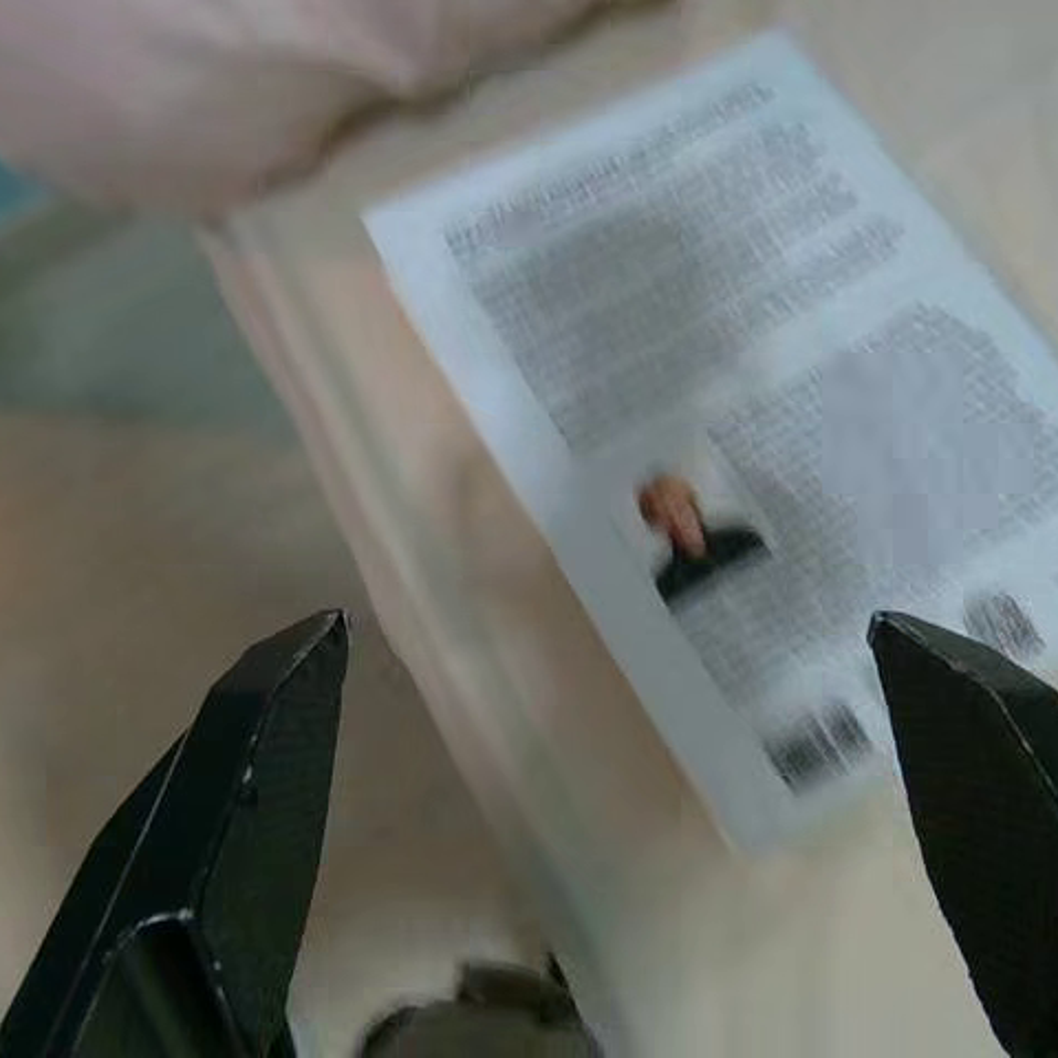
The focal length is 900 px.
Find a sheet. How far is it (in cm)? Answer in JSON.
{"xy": [768, 408], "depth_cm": 23.1}
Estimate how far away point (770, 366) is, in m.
0.236
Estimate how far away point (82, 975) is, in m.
0.061
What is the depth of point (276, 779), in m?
0.083
